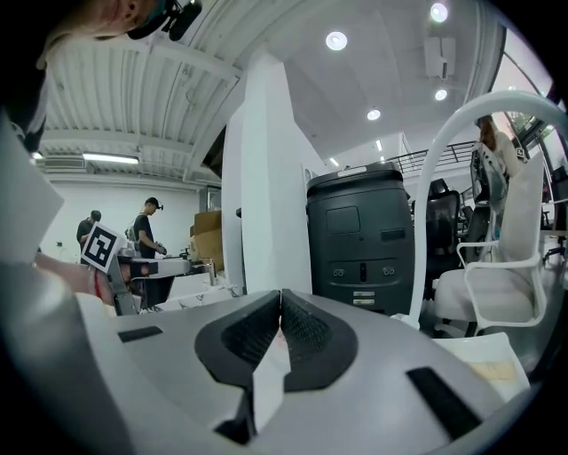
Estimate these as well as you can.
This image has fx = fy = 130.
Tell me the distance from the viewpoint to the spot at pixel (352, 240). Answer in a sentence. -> It's roughly 56.9cm from the lens.
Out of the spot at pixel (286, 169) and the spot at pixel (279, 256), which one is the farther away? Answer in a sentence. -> The spot at pixel (286, 169) is the farther one.
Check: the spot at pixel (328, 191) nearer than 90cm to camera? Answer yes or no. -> Yes
